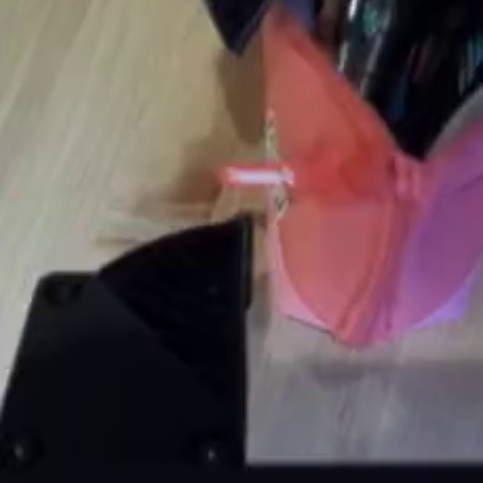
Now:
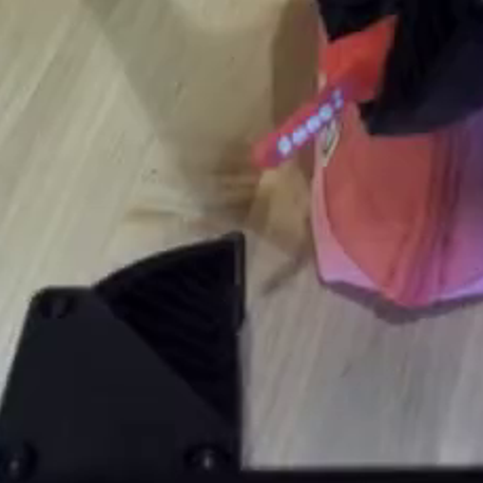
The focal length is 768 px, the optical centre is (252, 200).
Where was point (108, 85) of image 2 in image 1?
[74, 113]
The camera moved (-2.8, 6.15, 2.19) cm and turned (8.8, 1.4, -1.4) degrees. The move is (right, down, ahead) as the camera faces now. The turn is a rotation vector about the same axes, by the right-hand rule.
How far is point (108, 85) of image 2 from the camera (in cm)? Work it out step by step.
In image 1: (74, 113)
Lens distortion: small
Corrected for the turn = (74, 113) rotated by (-8.8, -1.4, 1.4) degrees = (56, 227)
Parallax in y = 227 − 85 = 142 px
Pixels from centre = 227 − 200 = 27 px
Depth = (focal length × move down − pixels from centre × move ahead) / parallax = (768 × 6.15 − 27 × 2.19) / 142 = (4723.2 − 59.13) / 142 = 4664.07 / 142 = 32.8 cm
